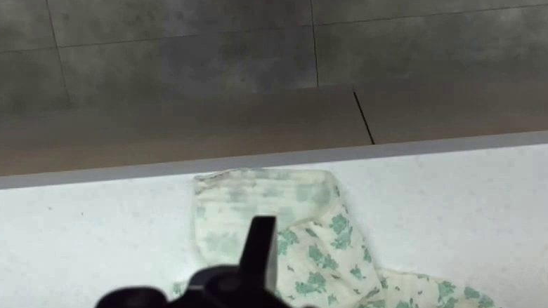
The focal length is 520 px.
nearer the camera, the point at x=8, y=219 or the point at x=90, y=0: point at x=8, y=219
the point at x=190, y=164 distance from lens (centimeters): 39.6
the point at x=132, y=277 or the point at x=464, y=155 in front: point at x=464, y=155
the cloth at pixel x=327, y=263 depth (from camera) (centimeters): 35.6
